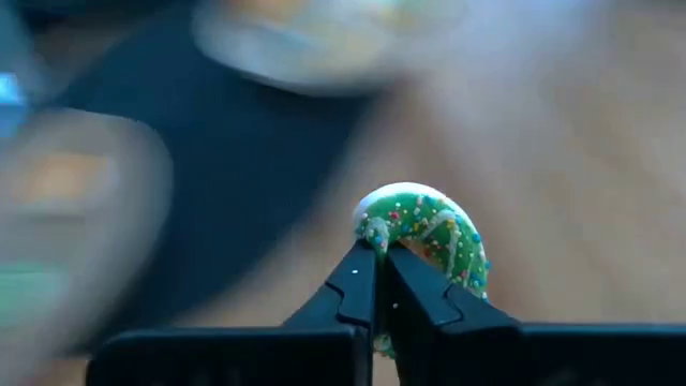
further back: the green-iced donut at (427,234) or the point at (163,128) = point at (163,128)
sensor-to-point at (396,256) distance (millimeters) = 91
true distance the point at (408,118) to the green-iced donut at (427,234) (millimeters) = 124
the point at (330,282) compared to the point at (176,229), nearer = point at (330,282)
